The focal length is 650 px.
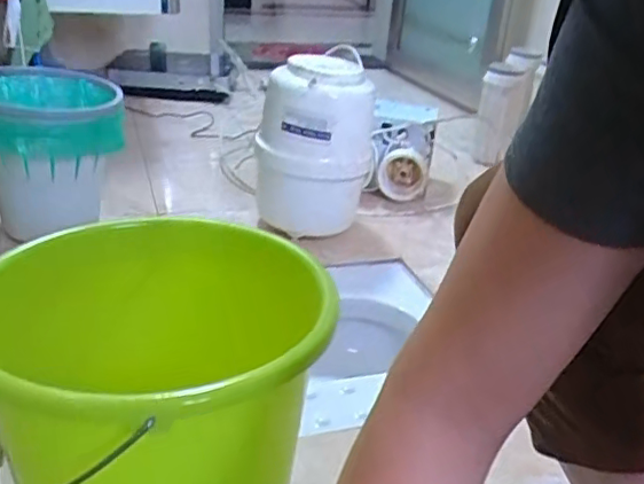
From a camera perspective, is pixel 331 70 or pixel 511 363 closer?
pixel 511 363

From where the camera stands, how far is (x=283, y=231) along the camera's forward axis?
1.336m

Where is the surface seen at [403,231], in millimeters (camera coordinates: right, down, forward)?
(183, -24, 1462)

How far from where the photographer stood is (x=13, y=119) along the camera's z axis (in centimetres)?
100.0

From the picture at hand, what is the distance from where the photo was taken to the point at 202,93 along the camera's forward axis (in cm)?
214.3

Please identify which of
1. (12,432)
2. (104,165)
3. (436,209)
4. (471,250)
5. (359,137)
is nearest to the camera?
(471,250)

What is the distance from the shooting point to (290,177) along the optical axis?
1.241 m

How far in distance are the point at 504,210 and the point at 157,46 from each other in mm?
2071

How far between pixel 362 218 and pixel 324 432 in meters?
0.653

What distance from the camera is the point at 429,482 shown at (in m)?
0.339

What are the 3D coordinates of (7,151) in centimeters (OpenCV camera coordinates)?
(-50.7, -14.5, 105.5)

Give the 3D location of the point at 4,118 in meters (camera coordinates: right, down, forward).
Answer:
(-0.484, -0.188, 0.996)

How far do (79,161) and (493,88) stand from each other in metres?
1.107

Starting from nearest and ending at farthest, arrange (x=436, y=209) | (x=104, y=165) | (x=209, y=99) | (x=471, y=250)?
1. (x=471, y=250)
2. (x=104, y=165)
3. (x=436, y=209)
4. (x=209, y=99)

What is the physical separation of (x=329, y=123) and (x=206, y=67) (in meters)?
1.144

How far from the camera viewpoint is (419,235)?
4.812ft

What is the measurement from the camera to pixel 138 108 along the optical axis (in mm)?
1987

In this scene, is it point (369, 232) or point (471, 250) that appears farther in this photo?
point (369, 232)

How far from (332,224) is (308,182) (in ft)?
0.436

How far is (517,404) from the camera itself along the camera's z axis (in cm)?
33.4

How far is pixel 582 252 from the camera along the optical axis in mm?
288

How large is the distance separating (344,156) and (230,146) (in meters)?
0.577
